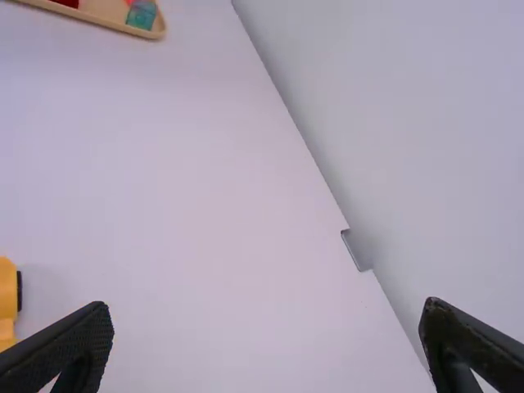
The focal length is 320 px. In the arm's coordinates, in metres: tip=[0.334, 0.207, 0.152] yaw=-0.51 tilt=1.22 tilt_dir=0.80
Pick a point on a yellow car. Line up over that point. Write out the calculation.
Yellow car: at (6, 299)
Spot straight below the gripper: below the image
Gap right in the image ~ -0.079 m
Gap up in the image ~ 0.042 m
Image right, in the arm's axes = (cos(yaw), sin(yaw)) = (cos(-0.51), sin(-0.51)) = (0.873, -0.488)
Image up, in the arm's axes = (-sin(yaw), cos(yaw)) = (0.488, 0.873)
Move = gap right * image right + gap up * image up = -0.079 * (0.873, -0.488) + 0.042 * (0.488, 0.873) = (-0.048, 0.075) m
Goal = tip + move = (0.334, 0.207) + (-0.048, 0.075) = (0.286, 0.282) m
Distance to move = sqrt((-0.048)**2 + 0.075**2) = 0.089 m
Lined up before moving (within 0.02 m)? 0.089 >= 0.02, so no
